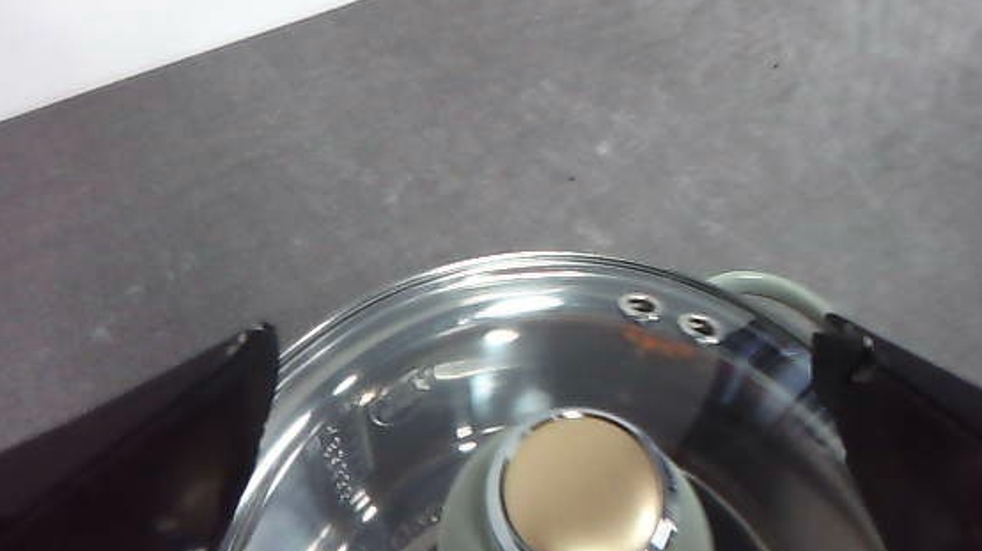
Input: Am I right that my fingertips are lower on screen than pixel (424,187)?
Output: Yes.
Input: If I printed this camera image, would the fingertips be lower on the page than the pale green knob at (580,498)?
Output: No.
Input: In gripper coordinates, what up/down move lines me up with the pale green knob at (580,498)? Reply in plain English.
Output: In the gripper frame, the vertical correction needed to align with the pale green knob at (580,498) is 2.8 in down.
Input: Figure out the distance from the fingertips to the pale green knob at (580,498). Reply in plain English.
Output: The gap from the gripper tips to the pale green knob at (580,498) is around 3.3 in.
